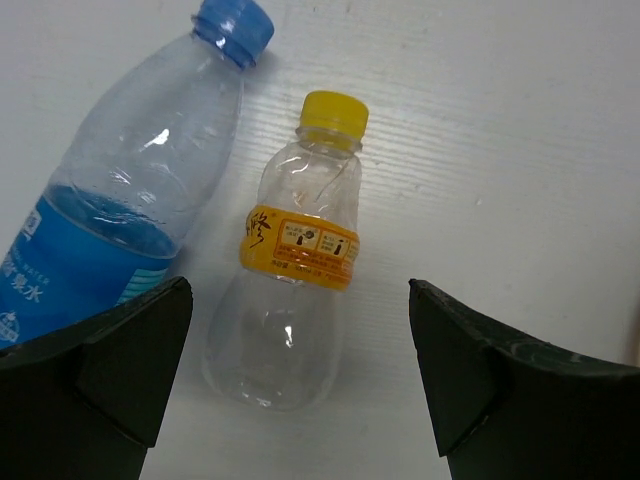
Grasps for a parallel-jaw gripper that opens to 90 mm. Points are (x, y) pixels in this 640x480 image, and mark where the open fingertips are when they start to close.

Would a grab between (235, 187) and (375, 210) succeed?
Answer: Yes

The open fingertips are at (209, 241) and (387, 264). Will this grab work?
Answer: Yes

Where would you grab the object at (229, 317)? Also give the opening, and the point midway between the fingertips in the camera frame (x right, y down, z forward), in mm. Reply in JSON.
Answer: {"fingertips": [[224, 222], [370, 274]], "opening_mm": 76, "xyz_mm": [-7, 2, 193]}

